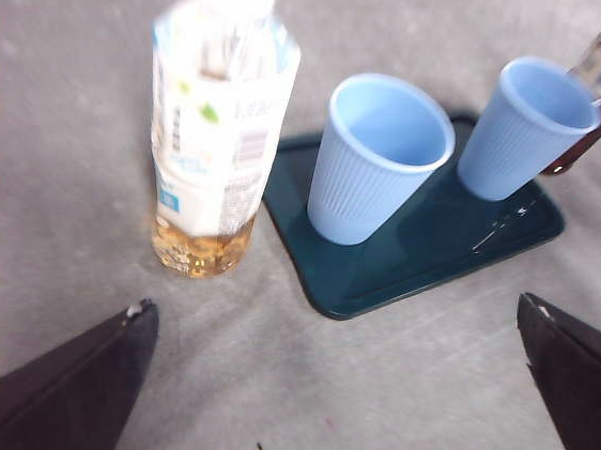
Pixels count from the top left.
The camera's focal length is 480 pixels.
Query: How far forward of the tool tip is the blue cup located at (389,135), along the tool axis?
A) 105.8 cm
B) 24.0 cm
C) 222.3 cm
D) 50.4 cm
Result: B)
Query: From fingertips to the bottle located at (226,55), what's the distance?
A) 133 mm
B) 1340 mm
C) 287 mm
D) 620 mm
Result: A)
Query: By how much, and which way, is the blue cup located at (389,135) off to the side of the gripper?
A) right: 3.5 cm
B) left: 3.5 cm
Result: A)
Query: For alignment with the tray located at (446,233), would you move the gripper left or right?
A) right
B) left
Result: A)
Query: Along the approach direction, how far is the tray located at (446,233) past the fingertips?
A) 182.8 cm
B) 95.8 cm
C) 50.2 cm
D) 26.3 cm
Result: D)
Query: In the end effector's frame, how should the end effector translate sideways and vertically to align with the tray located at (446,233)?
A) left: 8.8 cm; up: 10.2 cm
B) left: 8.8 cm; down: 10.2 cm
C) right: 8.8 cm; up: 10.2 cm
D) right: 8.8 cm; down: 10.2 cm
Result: D)
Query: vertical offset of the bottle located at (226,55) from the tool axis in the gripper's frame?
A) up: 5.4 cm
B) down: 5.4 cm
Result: A)
